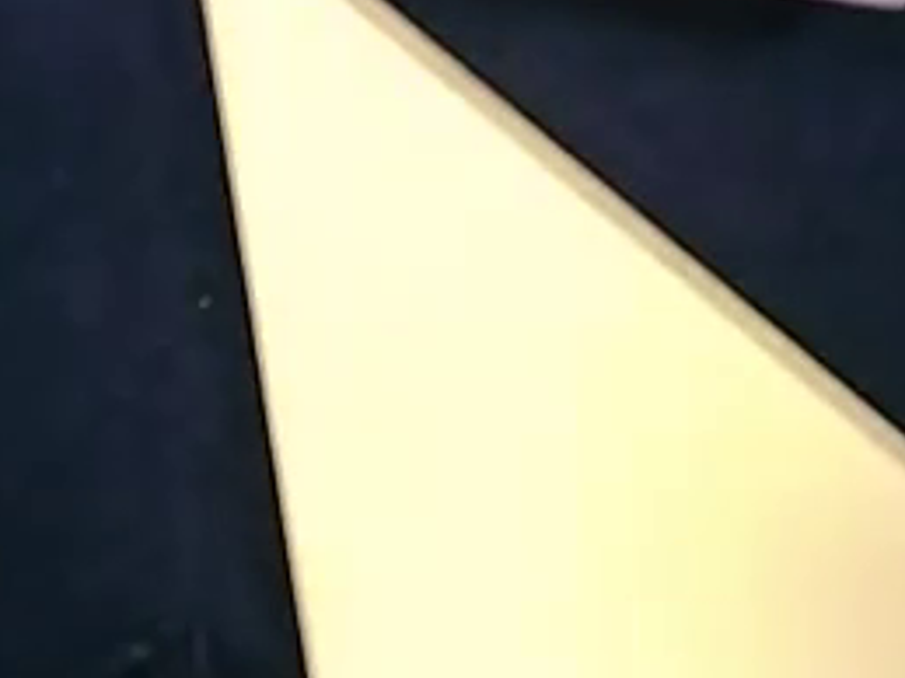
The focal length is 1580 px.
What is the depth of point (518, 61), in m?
0.097
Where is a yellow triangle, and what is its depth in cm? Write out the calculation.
Pixel: (627, 578)
Edges: (286, 513), (883, 419)
Span in the image = sqrt((883 - 286)^2 + (513 - 419)^2) = 604 px
Real span: about 4.0 cm
Distance = focal length * real span / span in the image = 1580 * 4.0 / 604 = 10.5 cm
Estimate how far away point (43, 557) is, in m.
0.118
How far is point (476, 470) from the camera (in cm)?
10.7
